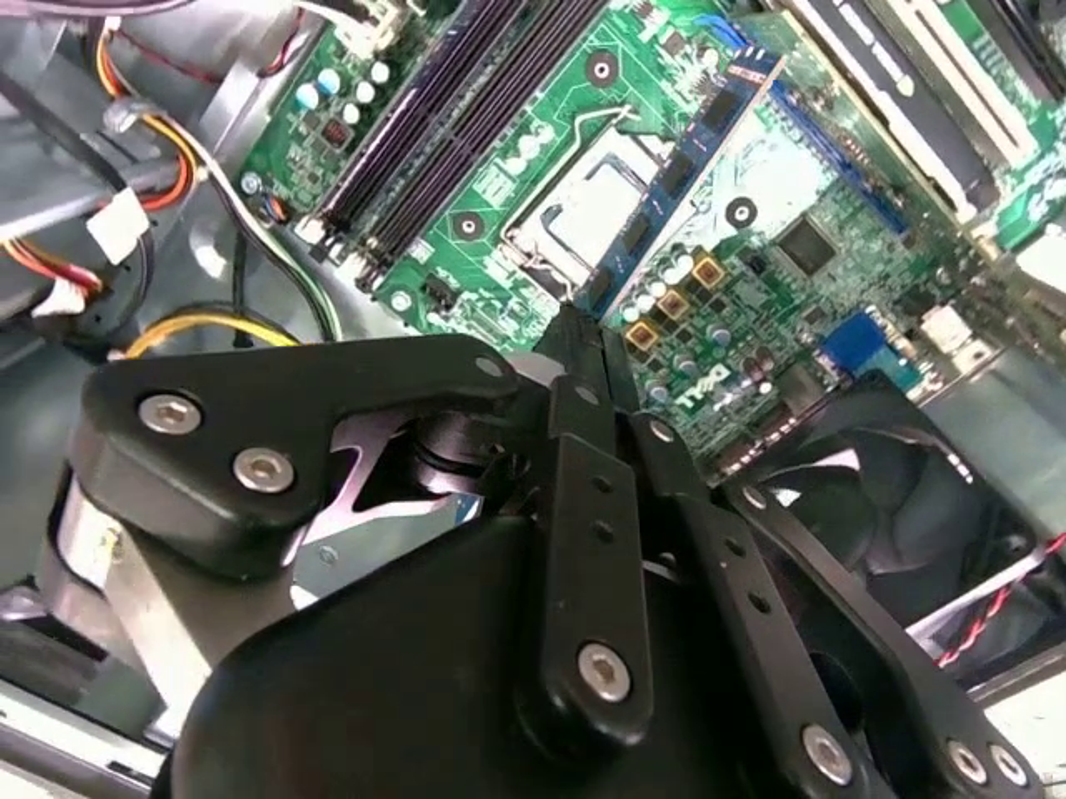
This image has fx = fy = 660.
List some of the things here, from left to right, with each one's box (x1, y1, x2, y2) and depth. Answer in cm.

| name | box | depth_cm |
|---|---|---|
| white cable connector | [30, 278, 87, 318] | 21.8 |
| white cable connector | [85, 188, 150, 265] | 19.2 |
| yellow cable | [125, 313, 300, 358] | 24.1 |
| green motherboard | [245, 0, 1066, 473] | 27.1 |
| black RAM module | [318, 0, 528, 231] | 22.4 |
| black RAM module | [368, 0, 608, 271] | 22.2 |
| black computer fan | [738, 373, 1056, 672] | 20.8 |

